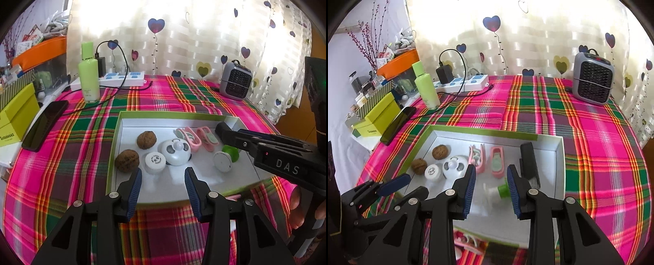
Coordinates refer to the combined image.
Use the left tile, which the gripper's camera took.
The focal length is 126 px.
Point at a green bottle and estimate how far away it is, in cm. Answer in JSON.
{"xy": [89, 75], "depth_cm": 22.2}
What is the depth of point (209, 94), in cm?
38.5
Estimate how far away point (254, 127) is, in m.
0.285
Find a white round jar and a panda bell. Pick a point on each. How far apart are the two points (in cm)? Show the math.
White round jar: at (155, 163), depth ≈ 15.4 cm
Panda bell: at (176, 152), depth ≈ 17.1 cm
Gap in the image plane ≈ 3.0 cm
Depth gap = 17.1 - 15.4 = 1.7 cm
Distance = √(gap in the image plane² + depth gap²) = √(3.0² + 1.7²) = 3.4 cm
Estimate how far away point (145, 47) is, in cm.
38.5
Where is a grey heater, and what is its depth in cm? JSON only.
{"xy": [236, 81], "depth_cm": 34.1}
